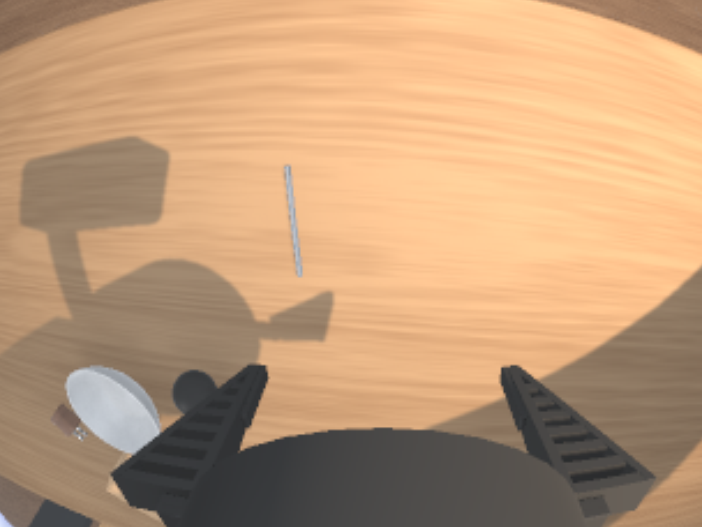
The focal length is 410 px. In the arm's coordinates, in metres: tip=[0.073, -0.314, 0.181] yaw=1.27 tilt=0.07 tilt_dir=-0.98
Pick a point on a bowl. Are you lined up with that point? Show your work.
Bowl: pixel (114, 407)
Where the gripper would land: (395, 216)
Gap right in the picture ~ -0.312 m
Gap up in the picture ~ -0.211 m
Picture right, in the arm's axes = (cos(yaw), sin(yaw)) = (cos(1.27), sin(1.27)) = (0.296, 0.955)
Picture up, in the arm's axes = (-sin(yaw), cos(yaw)) = (-0.955, 0.296)
Move = gap right * picture right + gap up * picture up = -0.312 * (0.296, 0.955) + (-0.211) * (-0.955, 0.296) = (0.109, -0.360) m
New position = tip + move = (0.073, -0.314) + (0.109, -0.360) = (0.182, -0.674) m
Length of the move = sqrt(0.109**2 + (-0.360)**2) = 0.376 m
Lined up (within 0.02 m)? 0.376 >= 0.02, so no
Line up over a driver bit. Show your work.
Driver bit: pixel (292, 216)
Where the gripper would land: (395, 216)
Gap right in the picture ~ -0.070 m
Gap up in the picture ~ 0.001 m
Picture right, in the arm's axes = (cos(yaw), sin(yaw)) = (cos(1.27), sin(1.27)) = (0.296, 0.955)
Picture up, in the arm's axes = (-sin(yaw), cos(yaw)) = (-0.955, 0.296)
Move = gap right * picture right + gap up * picture up = -0.070 * (0.296, 0.955) + 0.001 * (-0.955, 0.296) = (-0.022, -0.067) m
New position = tip + move = (0.073, -0.314) + (-0.022, -0.067) = (0.051, -0.381) m
Length of the move = sqrt((-0.022)**2 + (-0.067)**2) = 0.071 m
Already lined up (within 0.02 m)? 0.071 >= 0.02, so no
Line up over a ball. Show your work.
Ball: pixel (192, 389)
Where the gripper would land: (395, 216)
Gap right in the picture ~ -0.167 m
Gap up in the picture ~ -0.138 m
Picture right, in the arm's axes = (cos(yaw), sin(yaw)) = (cos(1.27), sin(1.27)) = (0.296, 0.955)
Picture up, in the arm's axes = (-sin(yaw), cos(yaw)) = (-0.955, 0.296)
Move = gap right * picture right + gap up * picture up = -0.167 * (0.296, 0.955) + (-0.138) * (-0.955, 0.296) = (0.082, -0.200) m
New position = tip + move = (0.073, -0.314) + (0.082, -0.200) = (0.155, -0.514) m
Length of the move = sqrt(0.082**2 + (-0.200)**2) = 0.216 m
Already lined up (within 0.02 m)? 0.216 >= 0.02, so no
